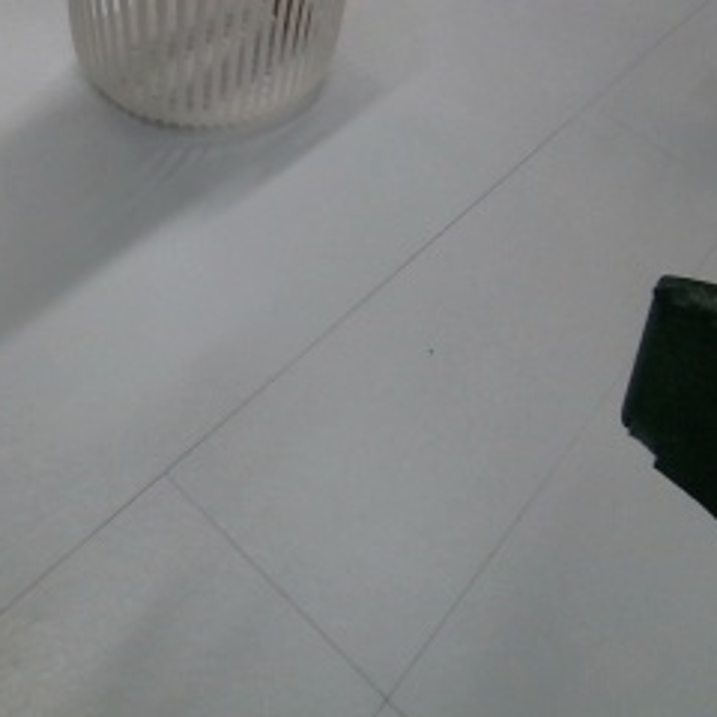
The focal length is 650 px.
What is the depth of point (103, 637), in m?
0.18
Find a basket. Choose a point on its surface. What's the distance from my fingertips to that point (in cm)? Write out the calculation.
Where the fingertips would meet: pixel (291, 330), depth ≈ 10.8 cm
Basket: pixel (207, 58), depth ≈ 25.7 cm
Forward = object depth − fingertip depth = 25.7 − 10.8 = 14.9 cm
Right of the fingertips ≈ -2.7 cm
Down from the fingertips ≈ -11.5 cm
Distance = √(forward² + right² + down²) = √(14.9² + (-2.7)² + (-11.5)²) = 19.0 cm
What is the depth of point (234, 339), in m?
0.24
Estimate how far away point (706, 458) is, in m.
0.08
